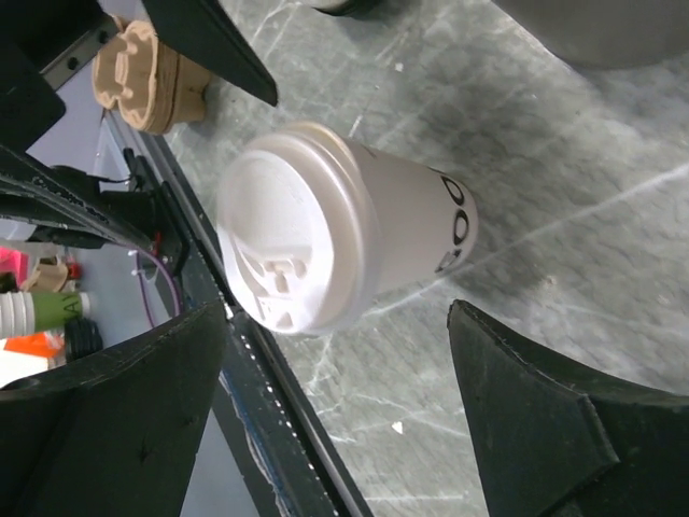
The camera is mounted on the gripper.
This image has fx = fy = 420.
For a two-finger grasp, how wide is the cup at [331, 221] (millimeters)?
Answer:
It measures about 77 millimeters.
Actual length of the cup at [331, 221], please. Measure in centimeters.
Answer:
Approximately 10.9 centimeters.
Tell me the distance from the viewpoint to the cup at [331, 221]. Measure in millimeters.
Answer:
Roughly 150 millimeters from the viewpoint.
